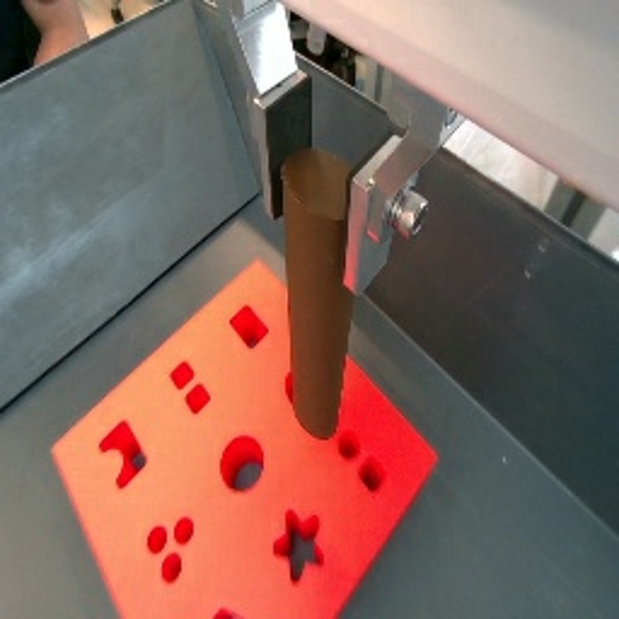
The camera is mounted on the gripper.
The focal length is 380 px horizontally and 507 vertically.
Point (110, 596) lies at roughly 31 centimeters from the camera.
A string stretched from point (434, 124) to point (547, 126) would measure 4 centimeters.
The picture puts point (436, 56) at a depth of 7 centimeters.
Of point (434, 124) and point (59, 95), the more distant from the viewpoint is point (59, 95).
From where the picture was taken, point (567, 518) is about 32 centimeters away.
